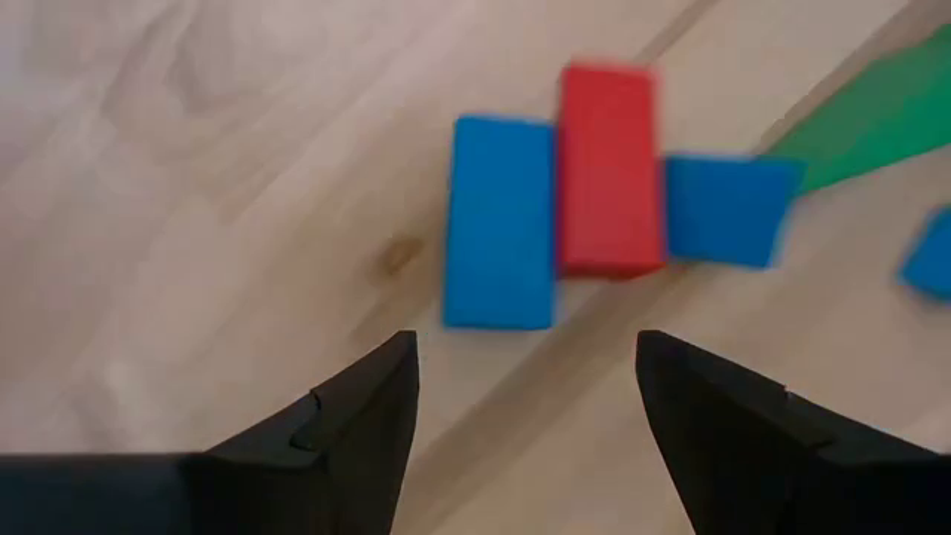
gripper lateral delta to the green block at pixel 880,124 - Right by 4.0 inches.
the green block at pixel 880,124 distance along gripper axis - 1.7 inches.
left/right shift for the blue block at pixel 500,240 - Left by 0.2 inches.
end effector to the blue block at pixel 500,240 axial - 1.0 inches.
